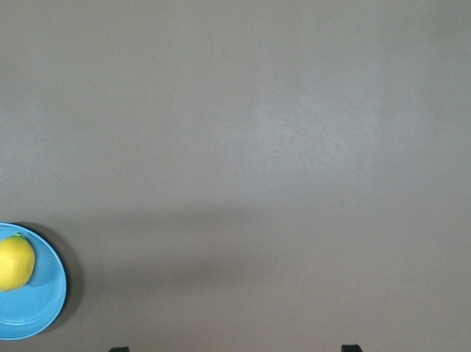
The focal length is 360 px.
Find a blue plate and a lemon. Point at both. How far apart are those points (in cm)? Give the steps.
Blue plate: pixel (19, 313), depth ≈ 60.0 cm
Lemon: pixel (9, 265), depth ≈ 53.6 cm
Difference across the image ≈ 9.4 cm
Depth difference = 60.0 - 53.6 = 6.4 cm
Total distance = √(difference across the image² + depth difference²) = √(9.4² + 6.4²) = 11.4 cm
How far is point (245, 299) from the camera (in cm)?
61.7
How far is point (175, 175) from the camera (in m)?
0.58
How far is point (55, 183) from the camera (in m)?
0.58
